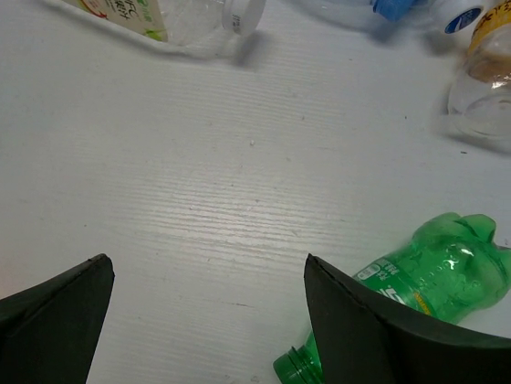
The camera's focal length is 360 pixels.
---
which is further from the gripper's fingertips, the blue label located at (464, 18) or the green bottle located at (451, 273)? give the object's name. the blue label
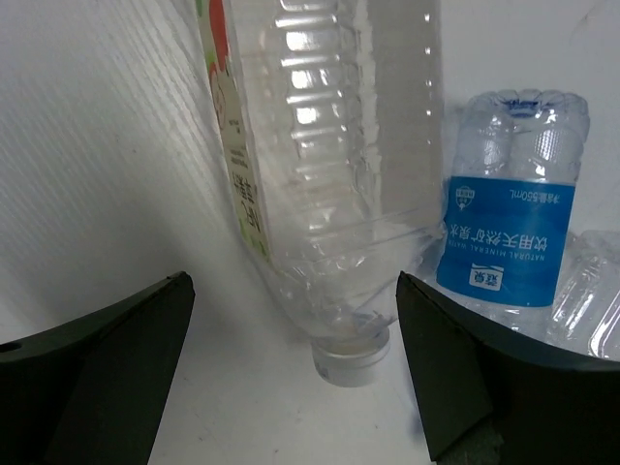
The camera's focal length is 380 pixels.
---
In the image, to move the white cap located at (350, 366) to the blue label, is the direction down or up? up
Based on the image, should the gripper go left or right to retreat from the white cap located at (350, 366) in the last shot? left
